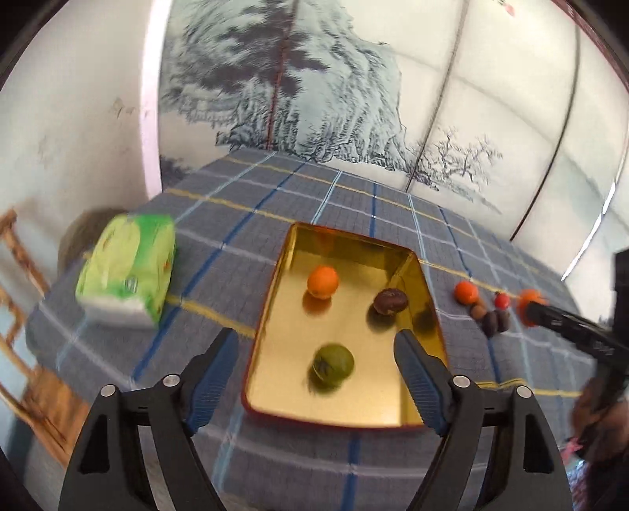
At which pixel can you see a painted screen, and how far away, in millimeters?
(354, 99), 596 millimeters

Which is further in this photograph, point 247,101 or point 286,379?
point 247,101

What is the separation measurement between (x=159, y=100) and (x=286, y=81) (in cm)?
51.3

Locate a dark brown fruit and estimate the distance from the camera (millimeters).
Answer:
(390, 302), 268 millimeters

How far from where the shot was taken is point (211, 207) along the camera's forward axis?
386mm

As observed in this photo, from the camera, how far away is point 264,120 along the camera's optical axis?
67.2cm

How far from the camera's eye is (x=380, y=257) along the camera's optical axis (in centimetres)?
33.6

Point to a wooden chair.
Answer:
[56, 407]

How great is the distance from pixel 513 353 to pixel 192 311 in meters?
0.46

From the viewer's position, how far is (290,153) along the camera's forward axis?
742 mm

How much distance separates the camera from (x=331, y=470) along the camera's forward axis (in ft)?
0.48

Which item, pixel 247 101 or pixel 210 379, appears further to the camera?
pixel 247 101

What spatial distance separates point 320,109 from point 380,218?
0.43 meters

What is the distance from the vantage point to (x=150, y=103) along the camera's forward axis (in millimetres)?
620

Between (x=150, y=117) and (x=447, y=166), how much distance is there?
1.13 meters

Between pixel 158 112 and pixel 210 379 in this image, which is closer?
pixel 210 379

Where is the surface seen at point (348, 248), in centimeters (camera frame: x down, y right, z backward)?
(-2.5, 4.6, -33.1)

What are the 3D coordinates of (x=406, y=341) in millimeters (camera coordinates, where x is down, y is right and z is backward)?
(32, 39, -94)

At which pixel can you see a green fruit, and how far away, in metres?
[332, 365], 0.192 metres

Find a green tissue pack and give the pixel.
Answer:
(130, 271)

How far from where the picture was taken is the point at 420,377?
0.08 meters

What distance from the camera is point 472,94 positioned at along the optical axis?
49.0 cm

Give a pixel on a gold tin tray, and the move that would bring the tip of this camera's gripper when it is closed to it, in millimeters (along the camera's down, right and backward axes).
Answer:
(276, 306), offset (10, -44, -133)
